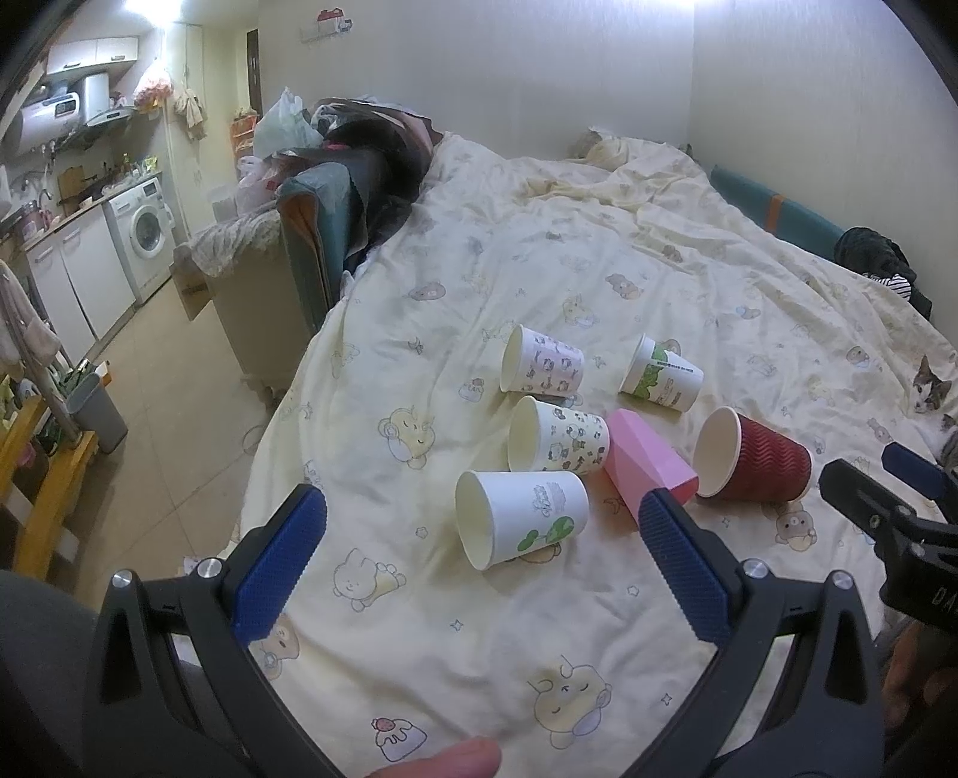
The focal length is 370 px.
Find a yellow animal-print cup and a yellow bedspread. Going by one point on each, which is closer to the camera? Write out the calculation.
Yellow animal-print cup: pixel (557, 436), depth ≈ 27.6 cm
Yellow bedspread: pixel (599, 269), depth ≈ 60.6 cm
Comparison: 27.6 < 60.6
Answer: yellow animal-print cup
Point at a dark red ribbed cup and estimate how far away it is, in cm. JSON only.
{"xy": [752, 455], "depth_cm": 25.0}
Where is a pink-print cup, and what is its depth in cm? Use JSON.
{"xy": [542, 361], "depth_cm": 34.7}
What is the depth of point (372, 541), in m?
0.247
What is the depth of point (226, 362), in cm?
118.6
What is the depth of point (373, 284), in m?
0.480
